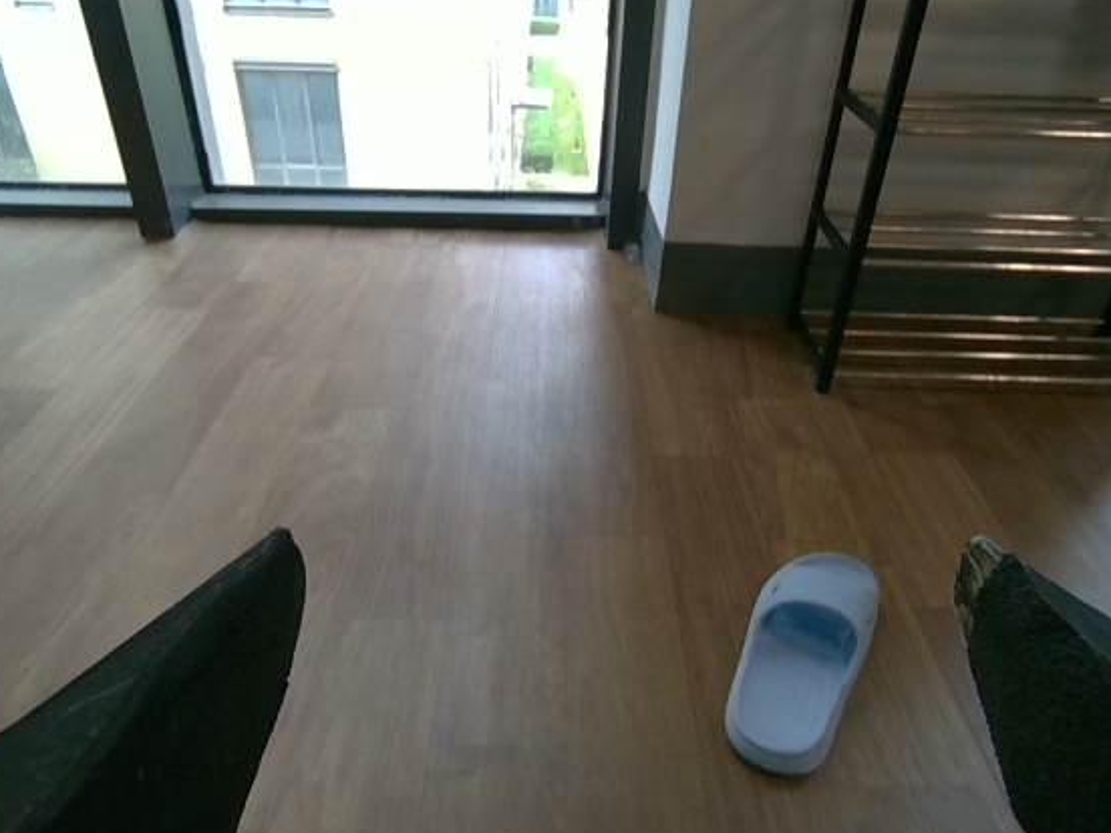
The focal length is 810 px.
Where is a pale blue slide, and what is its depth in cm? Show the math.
Position in the image: (818, 608)
Endpoints: (746, 645), (854, 676)
Size in pixels = √((854 - 746)² + (676 - 645)²) = 112 px
True size ≈ 8.7 cm
Distance from the camera = focal length · true size / size in pixels = 810 · 8.7 / 112 = 62.9 cm
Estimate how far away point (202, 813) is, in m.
0.078
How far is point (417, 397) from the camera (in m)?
1.031
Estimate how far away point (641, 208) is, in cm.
143.8
